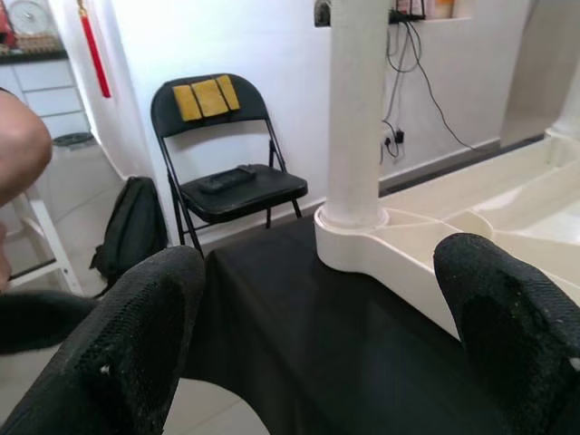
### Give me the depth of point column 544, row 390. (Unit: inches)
2.4 inches.

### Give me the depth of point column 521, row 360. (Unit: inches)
2.6 inches.

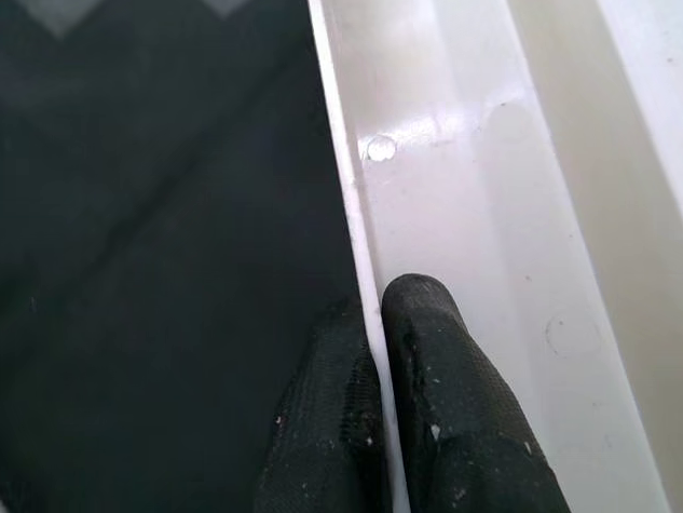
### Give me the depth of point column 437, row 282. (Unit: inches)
4.1 inches.

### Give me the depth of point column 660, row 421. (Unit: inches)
4.6 inches.

